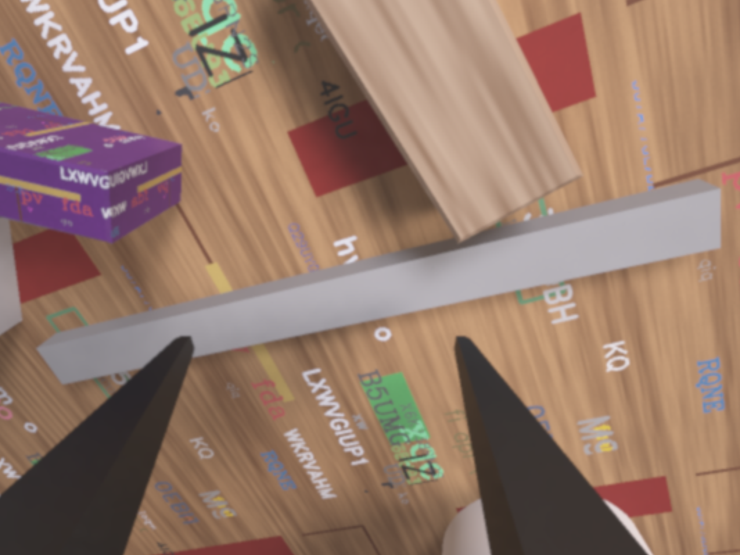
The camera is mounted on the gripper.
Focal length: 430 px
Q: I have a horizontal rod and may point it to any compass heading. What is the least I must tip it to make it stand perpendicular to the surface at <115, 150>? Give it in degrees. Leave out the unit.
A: 0
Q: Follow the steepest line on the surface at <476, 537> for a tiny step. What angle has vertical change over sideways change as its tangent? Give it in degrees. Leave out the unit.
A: 84
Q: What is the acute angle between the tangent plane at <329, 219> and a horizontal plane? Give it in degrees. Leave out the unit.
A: 0
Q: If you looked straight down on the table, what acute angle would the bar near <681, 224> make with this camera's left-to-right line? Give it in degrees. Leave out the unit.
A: 17
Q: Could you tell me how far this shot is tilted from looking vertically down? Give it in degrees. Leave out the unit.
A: 29
